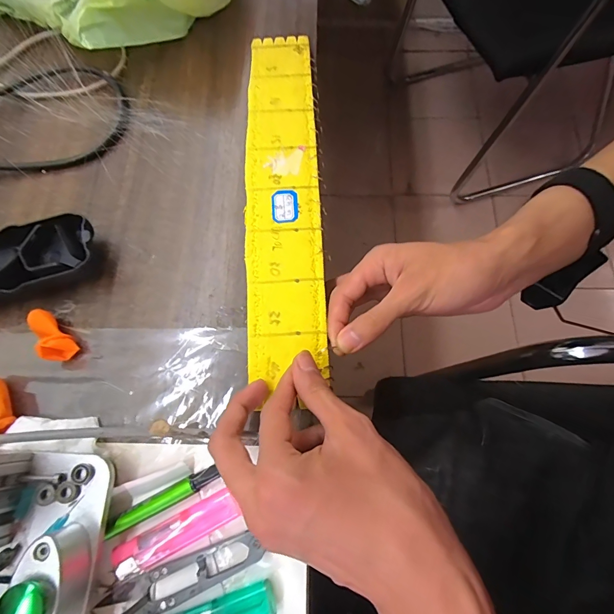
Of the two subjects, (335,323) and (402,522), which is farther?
(335,323)

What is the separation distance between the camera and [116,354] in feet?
0.860

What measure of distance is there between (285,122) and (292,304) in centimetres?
17.0

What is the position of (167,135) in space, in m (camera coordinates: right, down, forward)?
(-0.127, -0.156, 0.321)

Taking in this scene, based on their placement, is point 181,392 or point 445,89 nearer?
point 181,392

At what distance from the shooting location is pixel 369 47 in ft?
3.804

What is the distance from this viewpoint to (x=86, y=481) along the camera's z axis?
212mm

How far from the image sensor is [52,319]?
257mm

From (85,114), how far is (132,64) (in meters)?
0.073

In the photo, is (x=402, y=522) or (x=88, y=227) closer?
(x=402, y=522)

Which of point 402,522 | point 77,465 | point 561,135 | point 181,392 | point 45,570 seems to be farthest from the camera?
point 561,135

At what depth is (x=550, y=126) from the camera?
3.664 feet

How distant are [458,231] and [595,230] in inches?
33.50

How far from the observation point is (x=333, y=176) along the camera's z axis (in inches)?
41.24

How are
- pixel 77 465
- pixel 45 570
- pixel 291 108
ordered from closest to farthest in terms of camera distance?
1. pixel 45 570
2. pixel 77 465
3. pixel 291 108

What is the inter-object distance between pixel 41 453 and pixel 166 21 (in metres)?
0.389

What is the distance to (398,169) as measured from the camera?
43.55 inches

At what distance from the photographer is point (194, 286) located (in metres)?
0.279

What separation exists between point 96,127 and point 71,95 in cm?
4.9

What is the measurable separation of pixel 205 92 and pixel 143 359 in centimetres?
26.3

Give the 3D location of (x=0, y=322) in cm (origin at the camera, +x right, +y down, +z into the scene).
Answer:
(-23.6, 1.2, 27.1)

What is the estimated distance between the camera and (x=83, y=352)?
0.863 feet

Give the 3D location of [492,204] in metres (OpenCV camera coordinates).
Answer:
(0.551, -0.304, 1.043)
